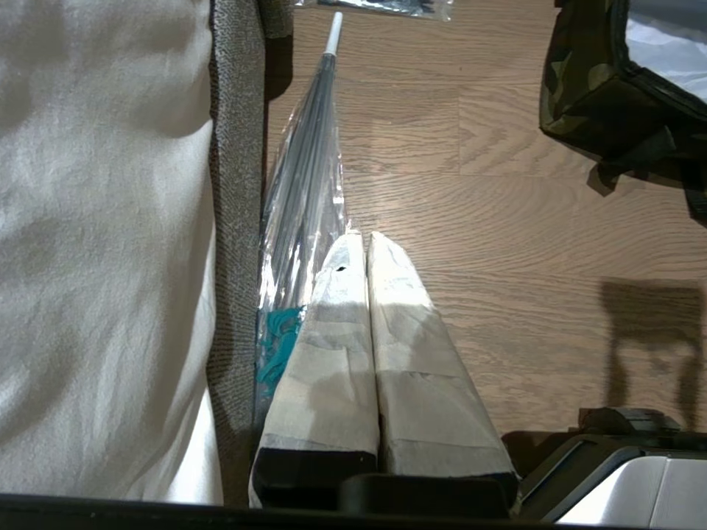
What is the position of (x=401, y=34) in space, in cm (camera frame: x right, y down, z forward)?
(6.7, -32.7, 68.7)

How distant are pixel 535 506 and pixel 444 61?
0.56 meters

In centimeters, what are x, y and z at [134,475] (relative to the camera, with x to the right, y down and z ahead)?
(-9.5, 9.1, 19.8)

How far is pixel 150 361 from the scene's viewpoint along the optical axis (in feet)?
0.62

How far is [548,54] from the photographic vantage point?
0.69 meters

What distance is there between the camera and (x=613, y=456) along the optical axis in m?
0.38

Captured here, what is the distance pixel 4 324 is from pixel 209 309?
0.15 meters

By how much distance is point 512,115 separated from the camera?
26.70 inches

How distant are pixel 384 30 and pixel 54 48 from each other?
62.0cm

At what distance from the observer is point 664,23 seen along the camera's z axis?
691mm

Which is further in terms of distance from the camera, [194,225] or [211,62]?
[211,62]

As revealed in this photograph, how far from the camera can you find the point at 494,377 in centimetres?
62.5

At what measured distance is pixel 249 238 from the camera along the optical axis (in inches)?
17.23

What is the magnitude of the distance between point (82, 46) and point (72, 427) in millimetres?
127

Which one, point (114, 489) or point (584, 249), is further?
point (584, 249)

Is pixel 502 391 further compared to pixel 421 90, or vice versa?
pixel 421 90

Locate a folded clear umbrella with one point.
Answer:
[303, 183]

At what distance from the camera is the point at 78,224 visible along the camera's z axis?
14.9 cm
